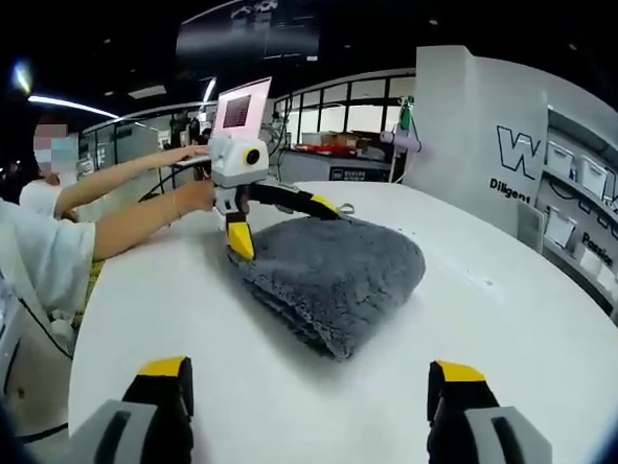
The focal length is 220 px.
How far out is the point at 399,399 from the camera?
129 millimetres

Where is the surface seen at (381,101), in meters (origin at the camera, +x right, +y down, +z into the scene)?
(1.170, -2.199, 3.039)

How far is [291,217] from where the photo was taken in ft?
1.576

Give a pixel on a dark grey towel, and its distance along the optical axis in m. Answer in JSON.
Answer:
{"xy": [332, 265], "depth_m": 0.209}

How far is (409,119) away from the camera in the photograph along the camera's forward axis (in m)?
1.941

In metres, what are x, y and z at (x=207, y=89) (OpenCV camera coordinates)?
(-2.325, -3.402, 3.910)

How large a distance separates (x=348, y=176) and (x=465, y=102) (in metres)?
1.708

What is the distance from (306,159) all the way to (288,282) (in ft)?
7.912

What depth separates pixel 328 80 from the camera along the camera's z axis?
156.02 inches

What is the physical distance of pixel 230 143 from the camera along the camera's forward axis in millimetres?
263

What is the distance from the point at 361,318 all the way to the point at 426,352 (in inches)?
3.56

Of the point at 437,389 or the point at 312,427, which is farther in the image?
the point at 312,427

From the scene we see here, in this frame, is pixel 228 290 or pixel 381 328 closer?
pixel 381 328

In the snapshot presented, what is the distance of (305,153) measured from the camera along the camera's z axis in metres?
2.398

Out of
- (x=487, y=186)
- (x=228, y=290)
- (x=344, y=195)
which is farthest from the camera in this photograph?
(x=487, y=186)

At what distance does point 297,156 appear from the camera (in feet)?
8.494

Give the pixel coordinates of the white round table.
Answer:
[520,333]

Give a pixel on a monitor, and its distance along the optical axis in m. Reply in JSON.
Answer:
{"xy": [239, 108], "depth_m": 0.640}

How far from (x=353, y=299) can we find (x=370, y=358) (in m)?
0.061

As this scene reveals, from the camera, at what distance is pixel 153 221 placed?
322 mm
